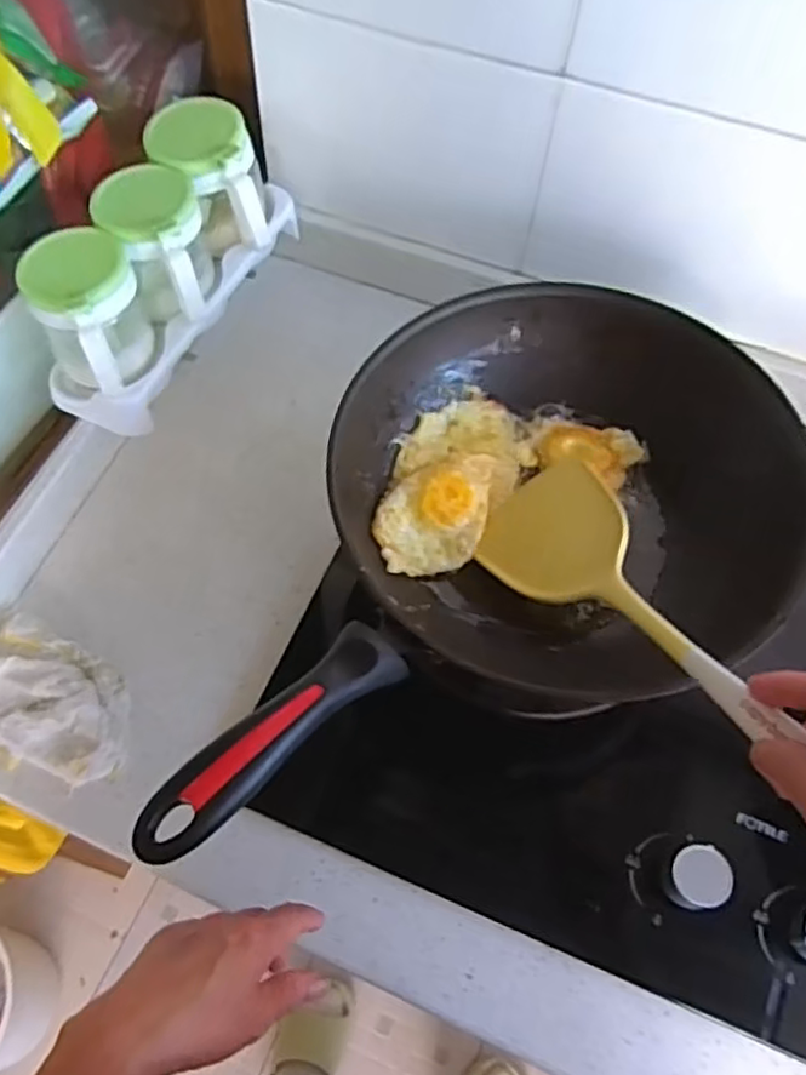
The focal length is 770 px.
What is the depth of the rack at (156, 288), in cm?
62.8
